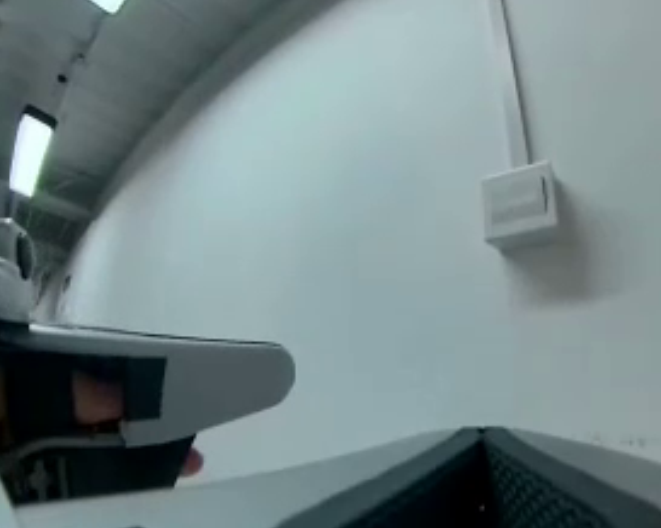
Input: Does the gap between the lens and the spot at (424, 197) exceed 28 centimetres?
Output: Yep.
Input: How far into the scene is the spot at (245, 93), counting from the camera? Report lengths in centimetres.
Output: 121.2
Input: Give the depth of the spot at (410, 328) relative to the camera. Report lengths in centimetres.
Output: 47.8
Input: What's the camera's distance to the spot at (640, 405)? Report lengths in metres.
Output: 0.250
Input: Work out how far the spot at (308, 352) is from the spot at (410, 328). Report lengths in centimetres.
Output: 20.6
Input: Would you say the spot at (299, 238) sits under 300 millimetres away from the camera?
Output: Nope.
